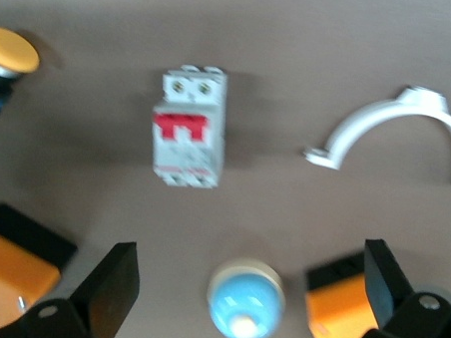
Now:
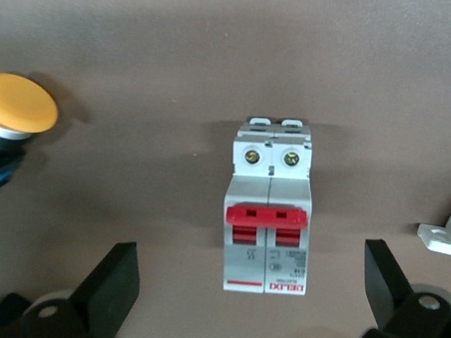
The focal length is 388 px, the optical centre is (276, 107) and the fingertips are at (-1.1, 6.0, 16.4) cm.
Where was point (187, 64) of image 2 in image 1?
[137, 26]
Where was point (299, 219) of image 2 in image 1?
[204, 123]
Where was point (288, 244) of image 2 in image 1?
[199, 142]
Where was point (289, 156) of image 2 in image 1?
[203, 87]
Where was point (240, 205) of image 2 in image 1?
[164, 113]
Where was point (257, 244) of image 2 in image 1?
[178, 142]
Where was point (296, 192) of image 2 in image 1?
[205, 109]
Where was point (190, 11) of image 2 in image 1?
out of view
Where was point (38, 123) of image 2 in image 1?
[24, 65]
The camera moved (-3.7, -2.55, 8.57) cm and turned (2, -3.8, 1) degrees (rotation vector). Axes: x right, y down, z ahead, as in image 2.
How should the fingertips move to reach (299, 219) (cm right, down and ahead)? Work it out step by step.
Same point in image 1: (204, 123)
Lens distortion: small
Corrected for the turn = (204, 123) rotated by (-2, 3.8, -1) degrees = (231, 137)
Parallax in y = 137 - 219 = -82 px
Pixels from centre = 137 - 107 = 30 px
Depth = (focal length × move down - pixels from centre × move ahead) / parallax = (388 × (-2.55) - 30 × 8.57) / (-82) = (-989.4 - 257.1) / (-82) = -1246.5 / (-82) = 15.2 cm
Right of the camera = (x - centre x) × depth / focal length = (299 - 276) × 15.2 / 388 = 0.9 cm
Down from the camera = (y - centre y) × depth / focal length = (219 - 107) × 15.2 / 388 = 4.4 cm
From the fingertips = (right, down, depth) - fingertips = (0.9, 4.4, 15.2) - (-1.1, 6.0, 16.4) = (2.0, -1.6, -1.2) cm
Between the fingers? maybe
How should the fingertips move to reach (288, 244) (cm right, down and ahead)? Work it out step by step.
Same point in image 1: (199, 142)
Lens distortion: small
Corrected for the turn = (199, 142) rotated by (-2, 3.8, -1) degrees = (226, 156)
Parallax in y = 156 - 244 = -88 px
Pixels from centre = 156 - 107 = 49 px
Depth = (focal length × move down - pixels from centre × move ahead) / parallax = (388 × (-2.55) - 49 × 8.57) / (-88) = (-989.4 - 419.93) / (-88) = -1409.33 / (-88) = 16.0 cm
Right of the camera = (x - centre x) × depth / focal length = (288 - 276) × 16.0 / 388 = 0.5 cm
Down from the camera = (y - centre y) × depth / focal length = (244 - 107) × 16.0 / 388 = 5.6 cm
From the fingertips = (right, down, depth) - fingertips = (0.5, 5.6, 16.0) - (-1.1, 6.0, 16.4) = (1.6, -0.4, -0.4) cm
Between the fingers? yes
